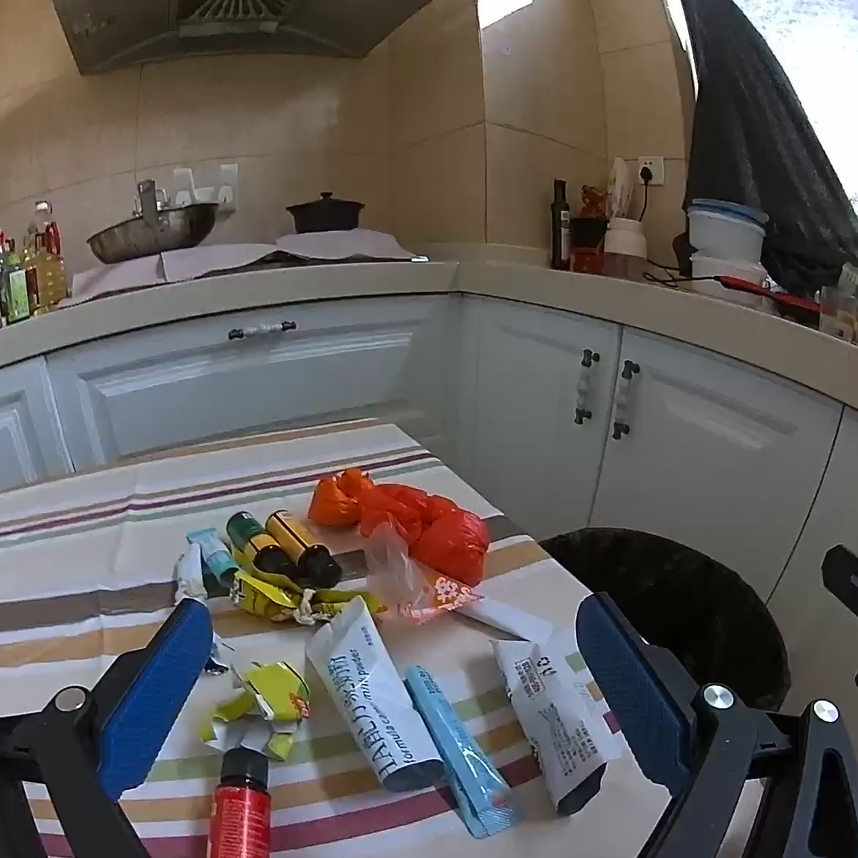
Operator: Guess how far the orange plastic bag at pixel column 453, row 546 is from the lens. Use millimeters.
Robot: Close to 253mm.
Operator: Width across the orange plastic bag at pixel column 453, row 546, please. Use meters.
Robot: That'd be about 0.038m.
